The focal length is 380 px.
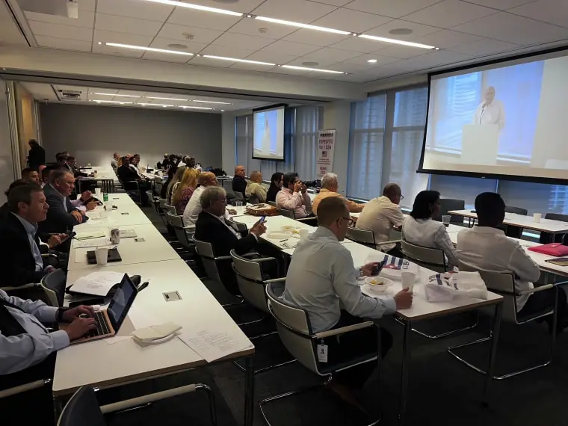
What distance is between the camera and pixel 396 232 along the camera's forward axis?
18.5ft

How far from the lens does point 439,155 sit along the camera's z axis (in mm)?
7363

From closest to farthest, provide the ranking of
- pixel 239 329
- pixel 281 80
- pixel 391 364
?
pixel 239 329
pixel 391 364
pixel 281 80

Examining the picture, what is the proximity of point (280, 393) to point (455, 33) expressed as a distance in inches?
185

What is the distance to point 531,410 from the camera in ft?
8.00

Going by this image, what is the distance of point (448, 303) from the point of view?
2.25 meters

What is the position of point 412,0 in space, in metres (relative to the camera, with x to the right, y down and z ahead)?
(1.27, -2.11, 3.81)

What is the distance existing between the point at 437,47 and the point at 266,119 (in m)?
8.50

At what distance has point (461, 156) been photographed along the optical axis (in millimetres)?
6910

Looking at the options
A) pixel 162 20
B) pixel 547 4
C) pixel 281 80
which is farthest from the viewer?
pixel 281 80

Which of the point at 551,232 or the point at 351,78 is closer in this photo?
the point at 551,232

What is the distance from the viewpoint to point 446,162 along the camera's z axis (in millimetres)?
7246

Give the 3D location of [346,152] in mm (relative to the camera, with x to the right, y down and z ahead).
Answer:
(1594, -1537, 9812)

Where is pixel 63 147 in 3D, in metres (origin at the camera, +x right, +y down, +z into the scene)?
(-8.84, -2.63, 15.44)

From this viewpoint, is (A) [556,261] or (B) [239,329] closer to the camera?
(B) [239,329]

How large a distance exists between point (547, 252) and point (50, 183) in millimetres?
5189

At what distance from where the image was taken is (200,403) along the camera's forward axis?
246 cm

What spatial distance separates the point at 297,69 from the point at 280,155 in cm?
553

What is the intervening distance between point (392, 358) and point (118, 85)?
751 centimetres

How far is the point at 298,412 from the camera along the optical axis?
239 cm

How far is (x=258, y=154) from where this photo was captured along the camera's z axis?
1430cm

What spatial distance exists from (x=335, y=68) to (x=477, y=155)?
2970 mm
